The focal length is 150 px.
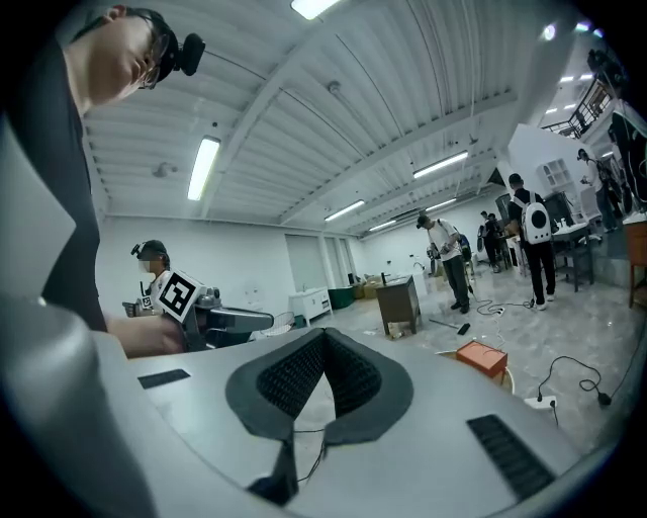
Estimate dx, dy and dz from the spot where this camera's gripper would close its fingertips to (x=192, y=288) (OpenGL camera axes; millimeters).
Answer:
(-190, 1, -78)

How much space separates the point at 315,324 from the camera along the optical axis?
142.79 inches

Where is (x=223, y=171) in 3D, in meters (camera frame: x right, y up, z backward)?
(-1.365, 1.131, -1.718)

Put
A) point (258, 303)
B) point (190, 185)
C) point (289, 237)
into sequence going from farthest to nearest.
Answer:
point (289, 237) > point (258, 303) > point (190, 185)

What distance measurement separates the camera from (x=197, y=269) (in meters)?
2.603

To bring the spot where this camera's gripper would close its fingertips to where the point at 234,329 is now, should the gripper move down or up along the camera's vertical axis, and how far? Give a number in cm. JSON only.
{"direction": "down", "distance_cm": 5.7}

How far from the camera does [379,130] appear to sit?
1.842 m

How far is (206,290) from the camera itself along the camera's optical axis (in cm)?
22.0

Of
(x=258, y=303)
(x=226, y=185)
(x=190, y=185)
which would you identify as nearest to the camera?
(x=190, y=185)

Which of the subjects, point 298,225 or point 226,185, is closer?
point 226,185

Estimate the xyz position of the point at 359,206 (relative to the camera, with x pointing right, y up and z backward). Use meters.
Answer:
(1.141, 1.534, -4.747)

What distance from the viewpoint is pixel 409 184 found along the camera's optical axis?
145.29 inches

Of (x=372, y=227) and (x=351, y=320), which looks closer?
(x=351, y=320)

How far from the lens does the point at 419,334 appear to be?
181.8 cm

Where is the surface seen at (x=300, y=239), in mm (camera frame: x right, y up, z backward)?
(-775, 504, -5031)

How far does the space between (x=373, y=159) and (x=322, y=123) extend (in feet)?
3.673

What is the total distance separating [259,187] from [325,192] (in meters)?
1.322

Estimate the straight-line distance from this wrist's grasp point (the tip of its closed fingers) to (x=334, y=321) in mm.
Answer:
3784

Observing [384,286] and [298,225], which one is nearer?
[384,286]

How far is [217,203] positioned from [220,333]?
3.468 metres

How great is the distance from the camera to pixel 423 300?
3.144 metres

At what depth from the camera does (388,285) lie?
2122 mm

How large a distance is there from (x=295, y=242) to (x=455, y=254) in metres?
4.140

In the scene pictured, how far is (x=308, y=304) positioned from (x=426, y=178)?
4579 millimetres

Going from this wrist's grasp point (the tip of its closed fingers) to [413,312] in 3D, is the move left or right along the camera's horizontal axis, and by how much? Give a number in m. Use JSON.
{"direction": "right", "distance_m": 1.326}

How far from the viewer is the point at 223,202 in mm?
2762

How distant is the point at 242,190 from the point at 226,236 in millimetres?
1237
